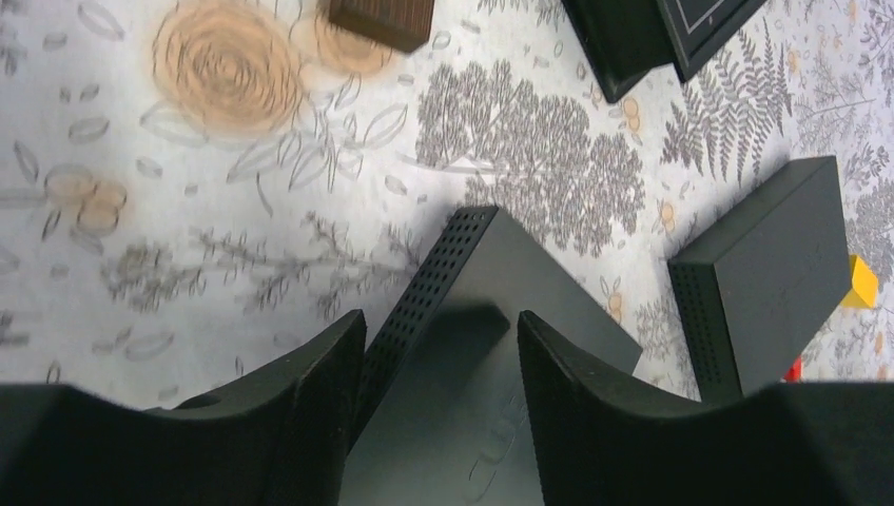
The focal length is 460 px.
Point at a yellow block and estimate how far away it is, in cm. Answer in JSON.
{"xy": [865, 281], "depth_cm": 33.3}
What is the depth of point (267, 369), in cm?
9.4
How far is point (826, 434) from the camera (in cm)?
3.3
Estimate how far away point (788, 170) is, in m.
0.296
